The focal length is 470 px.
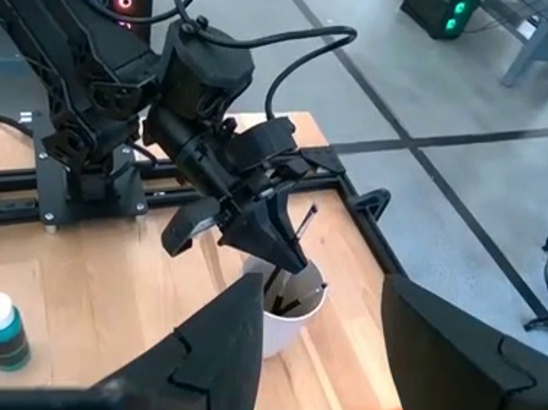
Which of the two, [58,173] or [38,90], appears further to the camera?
[38,90]

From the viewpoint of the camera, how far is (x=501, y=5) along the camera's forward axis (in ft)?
11.313

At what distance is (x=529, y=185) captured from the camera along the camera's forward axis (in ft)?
7.933

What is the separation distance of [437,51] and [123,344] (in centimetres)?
325.7

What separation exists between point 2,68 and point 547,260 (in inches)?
89.69

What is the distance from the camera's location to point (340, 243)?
679 millimetres

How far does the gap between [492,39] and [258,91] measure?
7.505ft

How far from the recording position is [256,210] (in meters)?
0.427

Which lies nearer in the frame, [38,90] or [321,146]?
[321,146]

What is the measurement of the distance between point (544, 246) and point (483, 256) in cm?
35.5

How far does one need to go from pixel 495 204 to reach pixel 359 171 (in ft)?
2.285

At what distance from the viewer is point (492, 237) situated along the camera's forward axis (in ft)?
6.773

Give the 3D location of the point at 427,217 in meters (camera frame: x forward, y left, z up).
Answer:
(2.048, -0.675, -0.054)

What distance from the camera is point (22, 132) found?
2.205 feet

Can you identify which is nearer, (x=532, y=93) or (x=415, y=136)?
(x=415, y=136)

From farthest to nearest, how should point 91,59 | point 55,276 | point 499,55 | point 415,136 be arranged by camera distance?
1. point 499,55
2. point 415,136
3. point 55,276
4. point 91,59

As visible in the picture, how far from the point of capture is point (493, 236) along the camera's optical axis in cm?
207.2

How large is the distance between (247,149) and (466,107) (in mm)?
2714

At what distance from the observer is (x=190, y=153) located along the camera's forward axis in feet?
1.439

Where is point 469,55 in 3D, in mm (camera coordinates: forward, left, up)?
(3321, -1393, 1065)

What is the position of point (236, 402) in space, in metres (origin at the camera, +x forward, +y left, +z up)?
(0.074, 0.006, -0.031)

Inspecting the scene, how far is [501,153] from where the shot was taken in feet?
8.391

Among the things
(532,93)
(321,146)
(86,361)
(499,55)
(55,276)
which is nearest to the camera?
(86,361)
